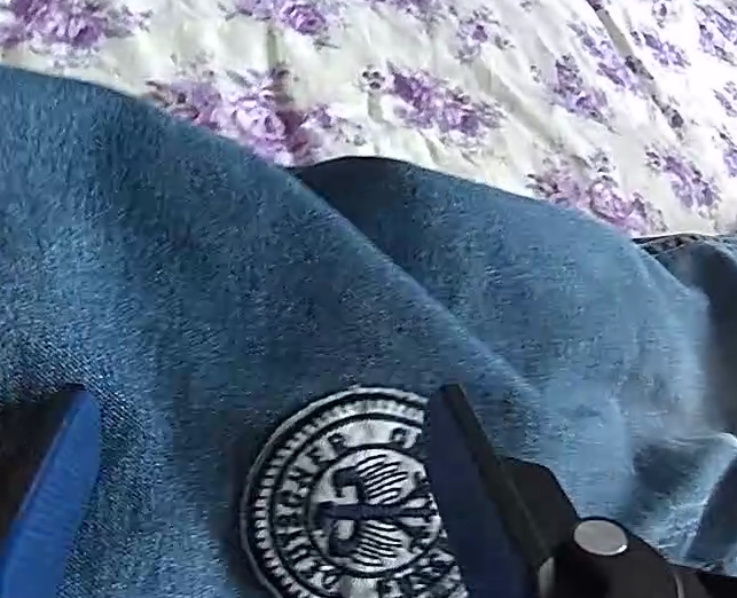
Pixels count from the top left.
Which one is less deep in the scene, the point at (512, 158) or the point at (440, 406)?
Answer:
The point at (440, 406)
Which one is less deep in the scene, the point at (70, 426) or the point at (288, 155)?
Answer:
The point at (70, 426)
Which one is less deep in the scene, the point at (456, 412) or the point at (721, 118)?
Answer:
The point at (456, 412)
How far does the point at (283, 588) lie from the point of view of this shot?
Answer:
12.7 cm
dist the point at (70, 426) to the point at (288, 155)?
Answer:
15.4 cm
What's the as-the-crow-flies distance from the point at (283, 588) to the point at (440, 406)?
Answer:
4.9 cm
